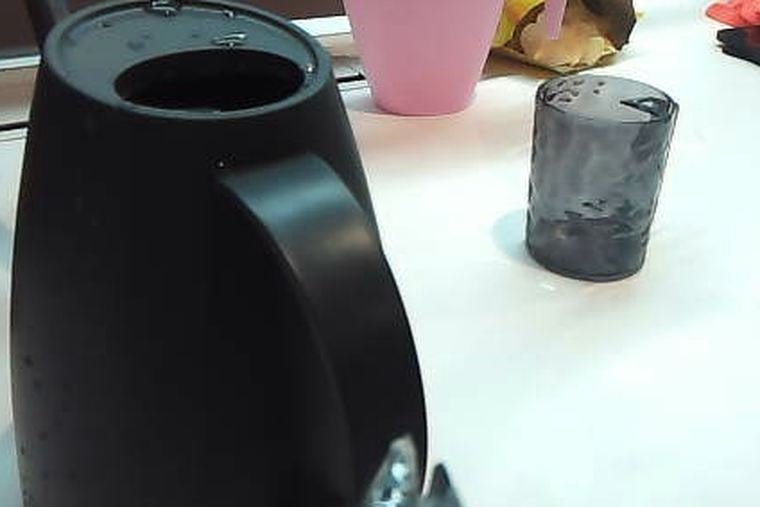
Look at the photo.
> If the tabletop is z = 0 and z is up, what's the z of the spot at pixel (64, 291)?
about 11.3 cm
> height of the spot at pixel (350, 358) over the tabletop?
about 12.2 cm
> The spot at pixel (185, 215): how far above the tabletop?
about 14.0 cm
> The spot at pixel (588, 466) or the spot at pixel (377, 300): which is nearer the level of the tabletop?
the spot at pixel (588, 466)
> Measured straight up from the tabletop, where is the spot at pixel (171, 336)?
about 10.7 cm
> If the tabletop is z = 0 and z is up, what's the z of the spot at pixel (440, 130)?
about 0.0 cm
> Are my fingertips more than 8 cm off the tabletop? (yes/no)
yes
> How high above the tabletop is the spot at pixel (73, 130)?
about 15.7 cm
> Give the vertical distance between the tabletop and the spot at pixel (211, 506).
about 5.4 cm
